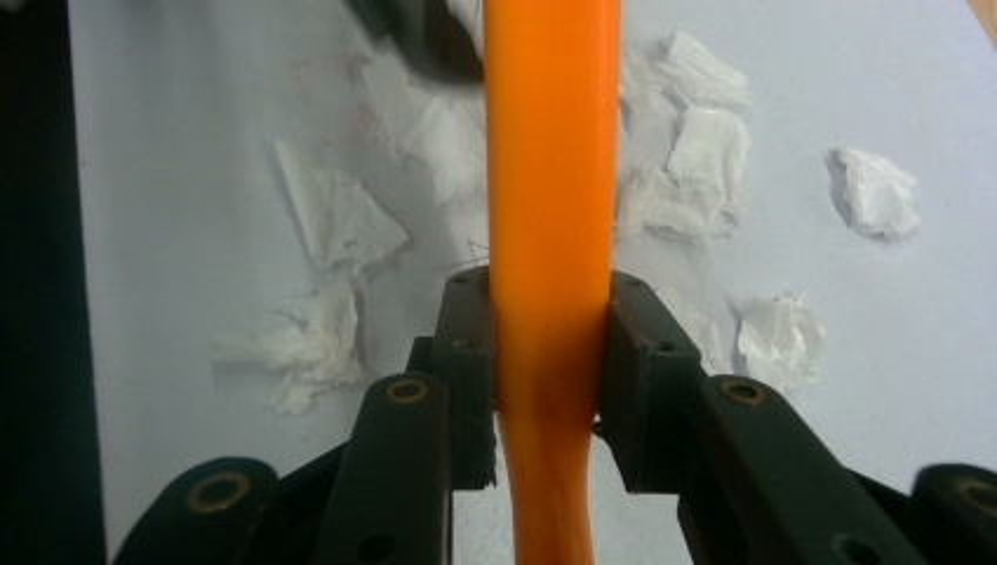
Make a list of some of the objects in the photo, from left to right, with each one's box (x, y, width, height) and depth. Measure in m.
crumpled white tissue: [212, 278, 150, 139], 0.189 m
crumpled white tissue: [275, 139, 134, 134], 0.206 m
crumpled white tissue: [402, 92, 85, 110], 0.227 m
crumpled white tissue: [616, 108, 134, 132], 0.237 m
crumpled white tissue: [618, 49, 64, 121], 0.249 m
crumpled white tissue: [656, 287, 75, 90], 0.218 m
crumpled white tissue: [658, 31, 92, 80], 0.257 m
crumpled white tissue: [738, 294, 87, 97], 0.222 m
crumpled white tissue: [832, 148, 90, 92], 0.259 m

